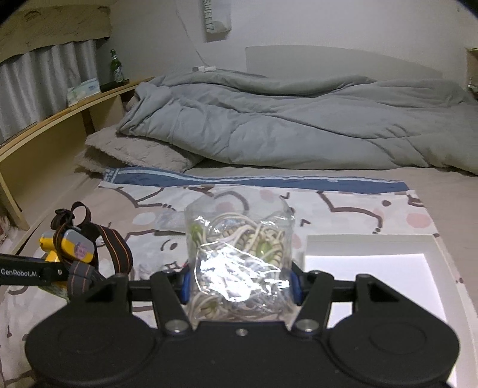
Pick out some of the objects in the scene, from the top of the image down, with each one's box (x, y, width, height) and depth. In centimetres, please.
1. green glass bottle: [111, 50, 14, 33]; 97.1 cm
2. gray comforter: [118, 70, 360, 104]; 62.5 cm
3. beige pillow: [85, 126, 119, 46]; 64.9 cm

